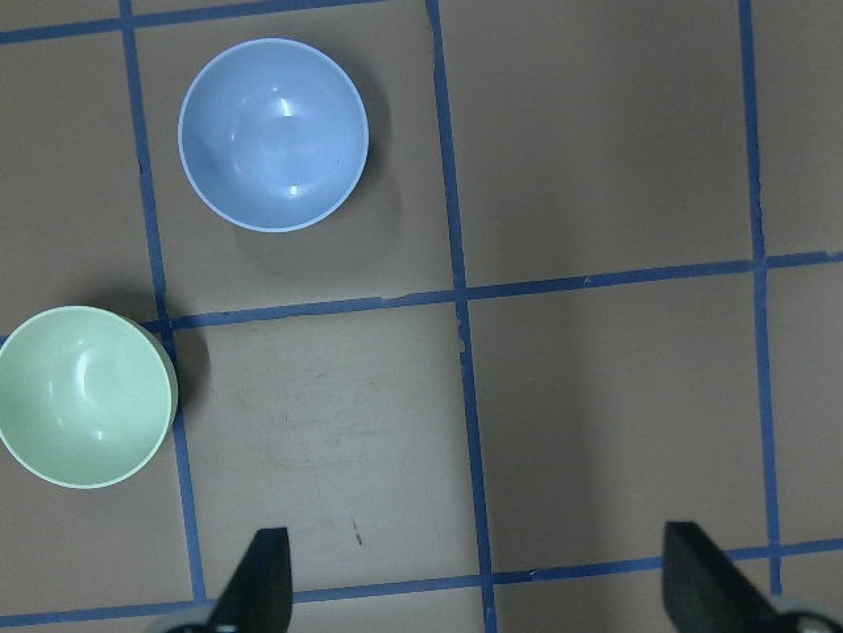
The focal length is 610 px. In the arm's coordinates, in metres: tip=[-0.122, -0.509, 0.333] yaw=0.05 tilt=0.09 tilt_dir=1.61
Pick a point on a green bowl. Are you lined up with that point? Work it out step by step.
Green bowl: pixel (88, 389)
Where the gripper would land: (444, 380)
Gap right in the image ≈ -0.287 m
Gap up in the image ≈ -0.002 m
Image right, in the arm's axes = (cos(yaw), sin(yaw)) = (cos(0.05), sin(0.05)) = (0.999, 0.050)
Image up, in the arm's axes = (-sin(yaw), cos(yaw)) = (-0.050, 0.999)
Move = gap right × image right + gap up × image up = -0.287 × (0.999, 0.050) + (-0.002) × (-0.050, 0.999) = (-0.287, -0.016) m
Target = tip + move = (-0.122, -0.509) + (-0.287, -0.016) = (-0.409, -0.525) m
Length of the move = √((-0.287)² + (-0.016)²) = 0.287 m
Lined up (within 0.02 m)? 0.287 ≥ 0.02, so no
